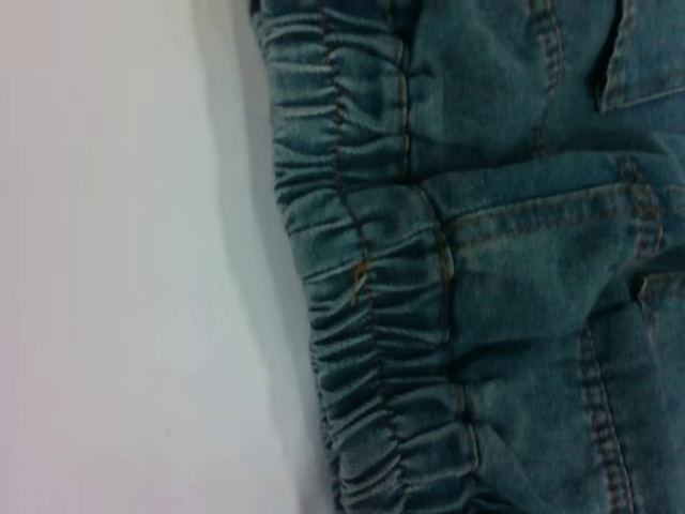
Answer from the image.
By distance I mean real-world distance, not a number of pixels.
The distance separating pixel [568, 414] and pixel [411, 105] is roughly 4 inches.
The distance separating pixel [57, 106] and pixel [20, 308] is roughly 2 inches.
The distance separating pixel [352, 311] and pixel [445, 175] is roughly 2 inches.
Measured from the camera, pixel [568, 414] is 8 inches away.
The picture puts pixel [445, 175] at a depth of 8 inches.
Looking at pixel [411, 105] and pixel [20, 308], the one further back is pixel [411, 105].
